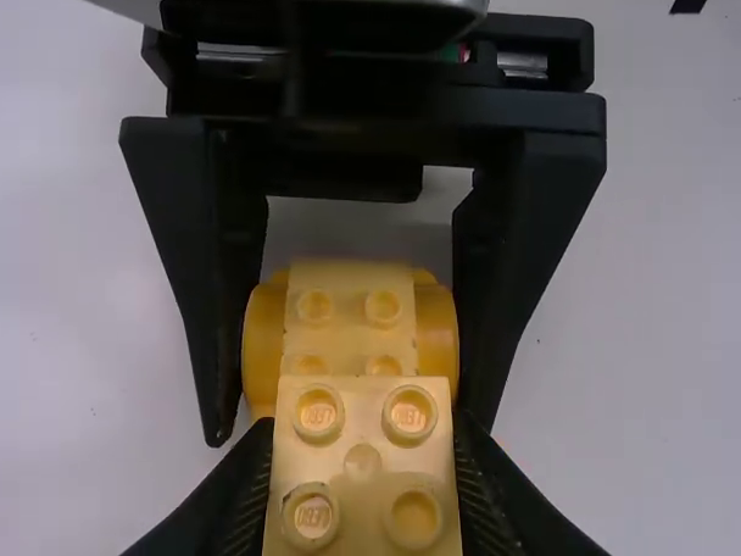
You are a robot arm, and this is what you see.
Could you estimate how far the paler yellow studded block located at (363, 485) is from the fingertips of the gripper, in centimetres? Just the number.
1.6

